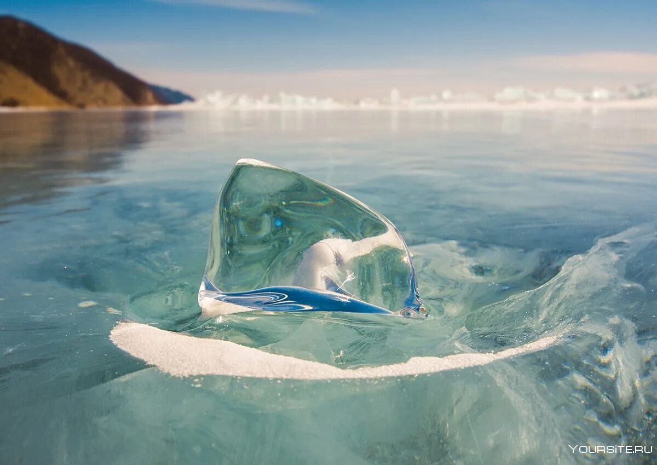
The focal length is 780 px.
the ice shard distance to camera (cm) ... 75
